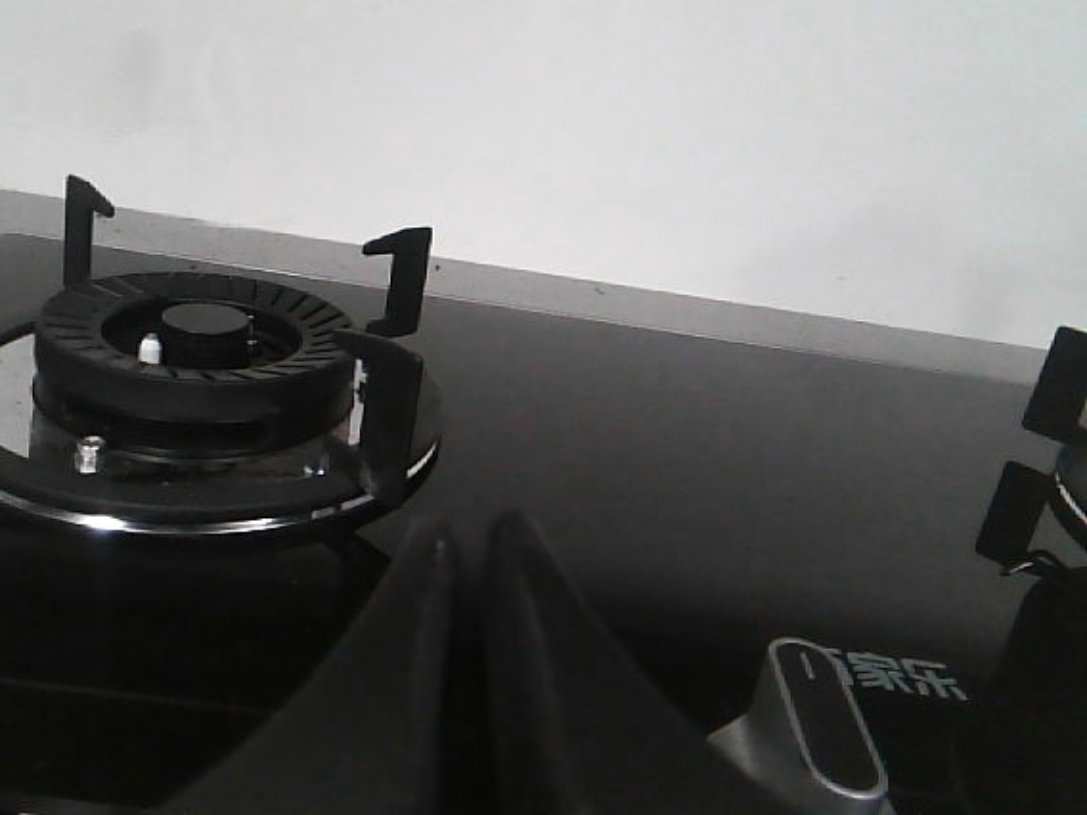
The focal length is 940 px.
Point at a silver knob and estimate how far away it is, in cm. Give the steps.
Location: (804, 743)
Opposite edges: (755, 690), (887, 782)
Size in pixels = sqrt((887 - 755)^2 + (782 - 690)^2) = 161 px
True size: about 3.4 cm
Depth = focal length * true size / size in pixels = 940 * 3.4 / 161 = 19.9 cm
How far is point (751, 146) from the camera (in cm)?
58.1
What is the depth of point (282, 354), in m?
0.35
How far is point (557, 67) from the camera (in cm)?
56.2
